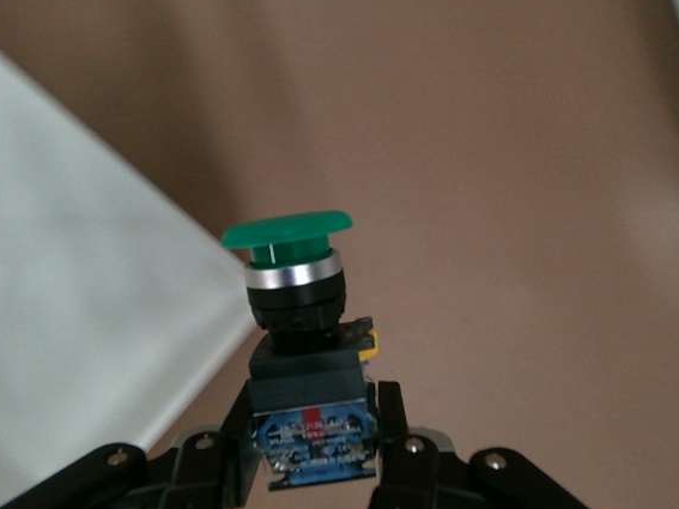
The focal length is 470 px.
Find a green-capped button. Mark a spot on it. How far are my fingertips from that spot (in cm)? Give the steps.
Where the fingertips would meet: pixel (324, 408), depth: about 16.4 cm
Green-capped button: pixel (295, 238), depth: about 12.7 cm
Forward = object depth - fingertip depth = 12.7 - 16.4 = -3.7 cm
Right of the fingertips: about -0.6 cm
Down from the fingertips: about -6.0 cm
Distance = sqrt(forward^2 + right^2 + down^2) = sqrt((-3.7)^2 + (-0.6)^2 + (-6.0)^2) = 7.1 cm
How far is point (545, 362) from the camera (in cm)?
42.0
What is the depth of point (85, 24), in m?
0.378
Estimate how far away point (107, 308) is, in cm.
30.2
